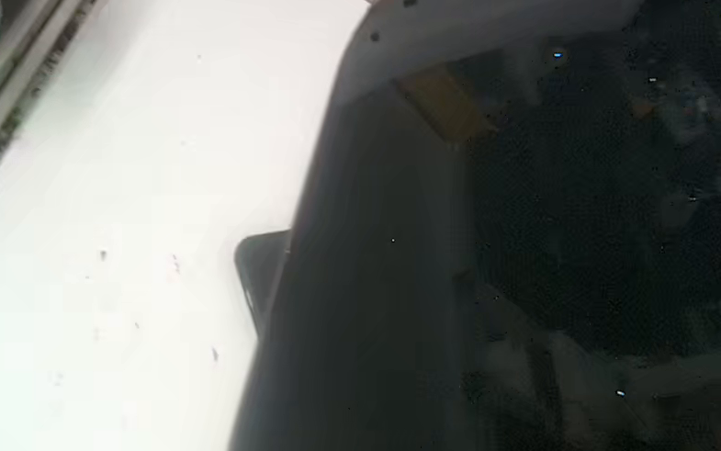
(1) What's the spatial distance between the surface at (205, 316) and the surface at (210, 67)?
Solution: 0.186m
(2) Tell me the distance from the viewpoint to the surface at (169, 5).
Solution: 0.467m
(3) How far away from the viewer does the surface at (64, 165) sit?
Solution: 0.366m
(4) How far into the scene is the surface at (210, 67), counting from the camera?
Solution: 0.463m
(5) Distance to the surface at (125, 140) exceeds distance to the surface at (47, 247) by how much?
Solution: 0.055m
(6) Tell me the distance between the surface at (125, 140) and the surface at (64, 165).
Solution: 0.042m
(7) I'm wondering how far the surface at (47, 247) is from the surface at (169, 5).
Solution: 0.213m
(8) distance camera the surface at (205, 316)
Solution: 0.375m
